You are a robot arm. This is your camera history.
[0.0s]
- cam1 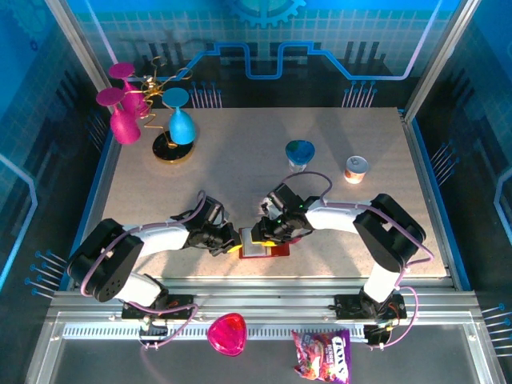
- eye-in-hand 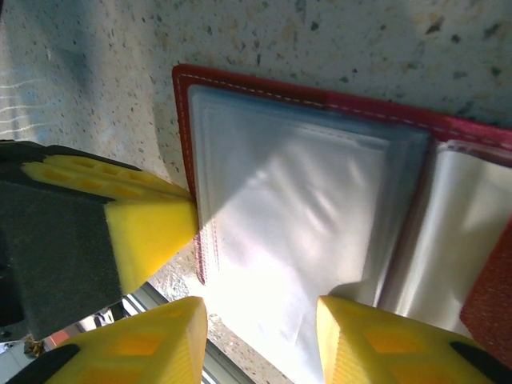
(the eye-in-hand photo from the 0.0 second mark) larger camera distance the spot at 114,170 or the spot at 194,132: spot at 114,170
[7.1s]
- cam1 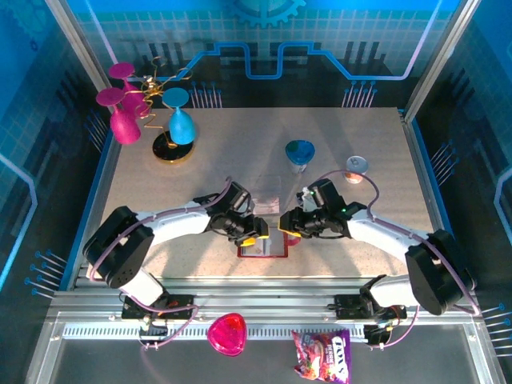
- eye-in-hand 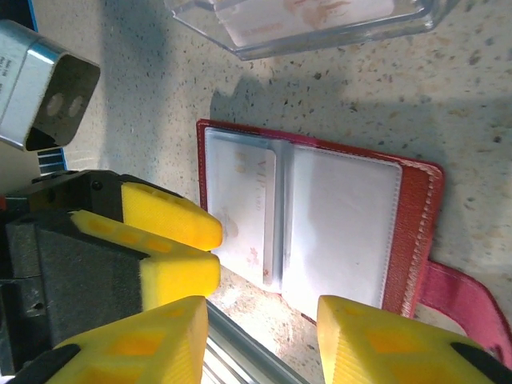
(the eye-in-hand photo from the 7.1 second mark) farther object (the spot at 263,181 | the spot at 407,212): spot at 263,181
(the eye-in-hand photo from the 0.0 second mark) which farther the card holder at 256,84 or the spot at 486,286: card holder at 256,84
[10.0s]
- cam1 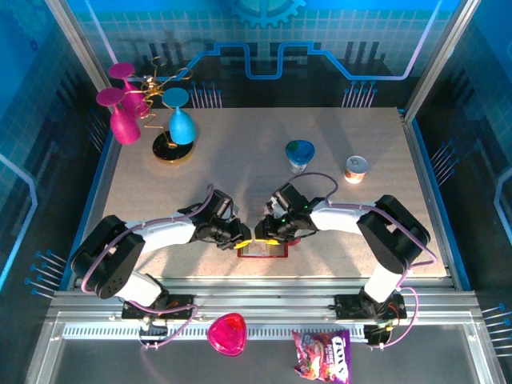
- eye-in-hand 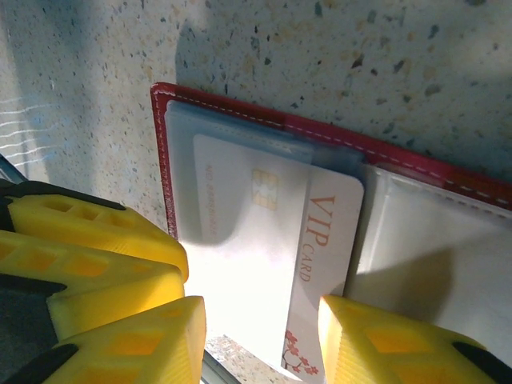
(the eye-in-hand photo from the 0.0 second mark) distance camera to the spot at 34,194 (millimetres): 92
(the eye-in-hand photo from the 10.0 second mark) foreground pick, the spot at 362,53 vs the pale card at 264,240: spot at 362,53
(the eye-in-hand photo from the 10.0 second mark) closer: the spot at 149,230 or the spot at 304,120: spot at 304,120
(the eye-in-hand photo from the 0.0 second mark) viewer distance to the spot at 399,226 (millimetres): 72
